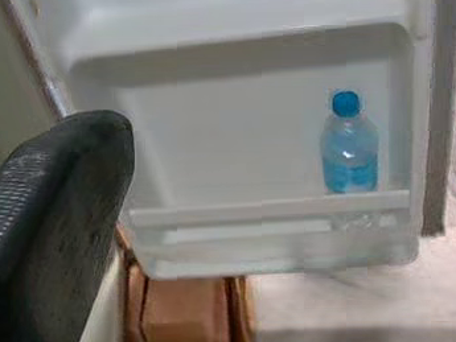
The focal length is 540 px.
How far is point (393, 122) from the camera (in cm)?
57.0
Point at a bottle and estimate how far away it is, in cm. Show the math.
Pixel: (348, 144)
Edge pixels: (320, 141), (378, 141)
Size in the image = 378 - 320 = 58 px
Real size ~ 6.1 cm
Distance = focal length * real size / size in the image = 540 * 6.1 / 58 = 56.8 cm
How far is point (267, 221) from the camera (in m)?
0.64
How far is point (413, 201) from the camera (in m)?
0.58
